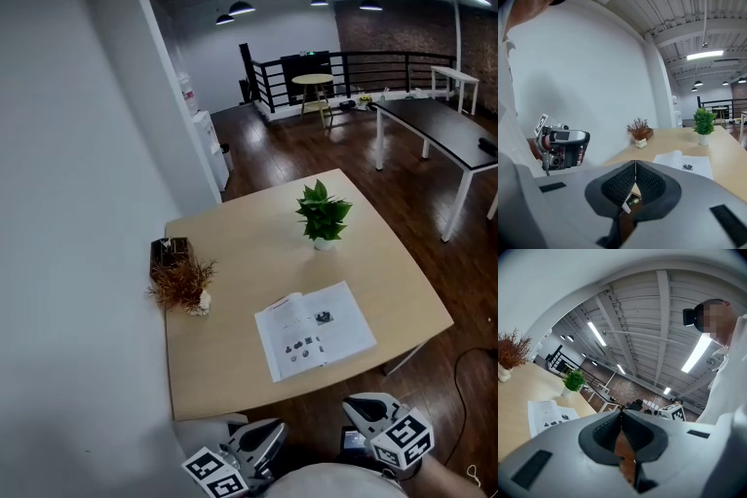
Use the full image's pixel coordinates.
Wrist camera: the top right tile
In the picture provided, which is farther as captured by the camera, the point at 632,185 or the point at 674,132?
the point at 674,132

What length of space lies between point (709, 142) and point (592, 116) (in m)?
0.937

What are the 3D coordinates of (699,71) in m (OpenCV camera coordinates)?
(4.268, -3.120, 2.701)

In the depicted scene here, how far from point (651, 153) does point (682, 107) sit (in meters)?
5.541

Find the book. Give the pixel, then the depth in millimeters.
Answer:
(685, 162), 332 millimeters

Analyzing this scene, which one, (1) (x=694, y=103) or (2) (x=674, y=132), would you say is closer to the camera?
(2) (x=674, y=132)

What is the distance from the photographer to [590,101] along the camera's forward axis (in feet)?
1.938

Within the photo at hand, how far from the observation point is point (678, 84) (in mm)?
4170

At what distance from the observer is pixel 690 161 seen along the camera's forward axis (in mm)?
322

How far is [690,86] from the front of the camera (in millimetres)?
3751

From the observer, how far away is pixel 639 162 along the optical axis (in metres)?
0.099

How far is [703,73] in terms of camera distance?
261.0cm

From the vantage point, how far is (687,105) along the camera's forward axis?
13.597 ft

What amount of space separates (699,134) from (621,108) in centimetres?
73.8

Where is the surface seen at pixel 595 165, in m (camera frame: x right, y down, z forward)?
(-0.217, 0.317, 0.582)

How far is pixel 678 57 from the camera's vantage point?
211.6cm

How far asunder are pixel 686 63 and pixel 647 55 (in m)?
2.443

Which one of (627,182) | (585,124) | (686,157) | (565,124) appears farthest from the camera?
(585,124)
